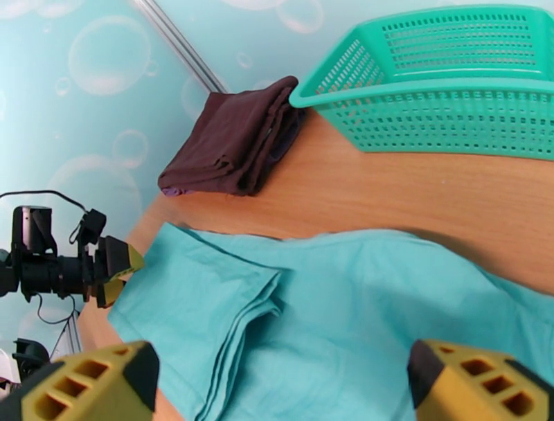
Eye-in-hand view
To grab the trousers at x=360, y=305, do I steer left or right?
right

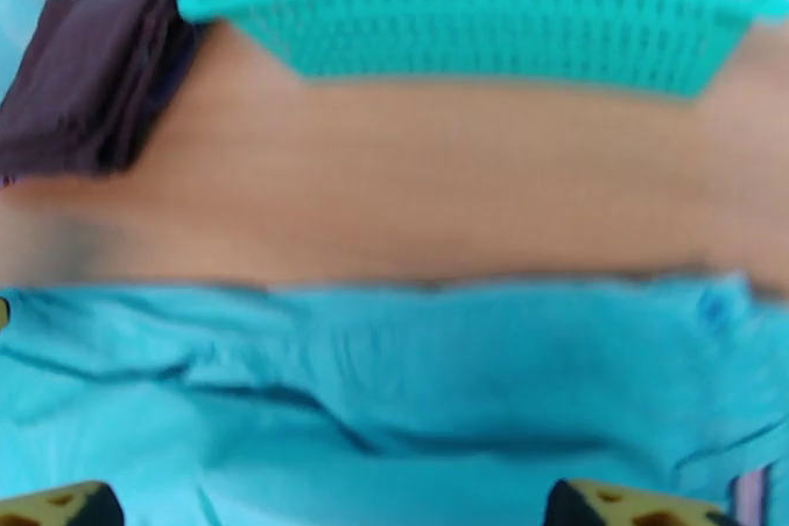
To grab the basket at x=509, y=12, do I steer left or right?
right

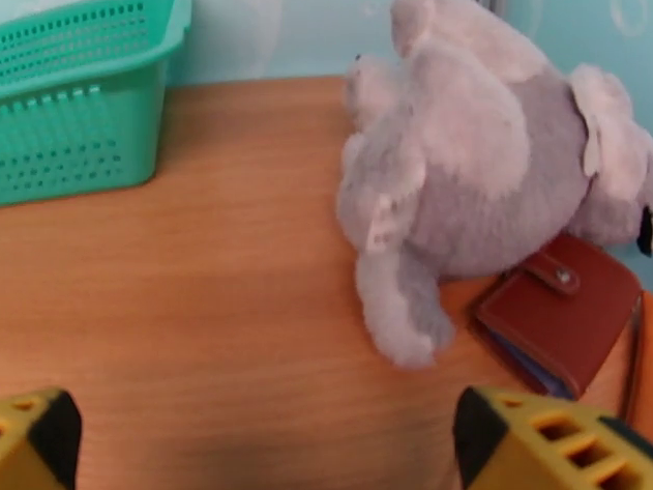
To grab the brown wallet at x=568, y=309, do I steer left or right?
right

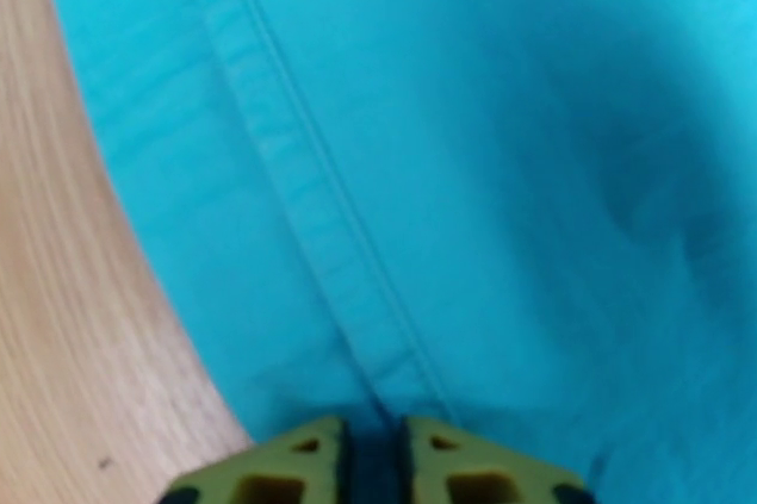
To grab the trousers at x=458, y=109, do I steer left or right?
right

